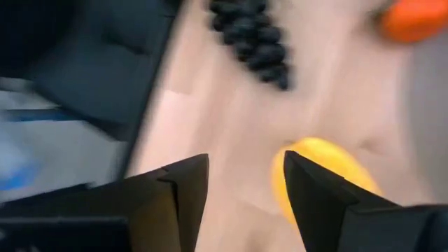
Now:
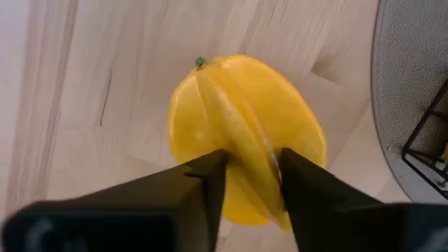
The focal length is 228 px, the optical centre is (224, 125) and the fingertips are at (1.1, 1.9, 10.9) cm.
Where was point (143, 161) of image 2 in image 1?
[254, 206]
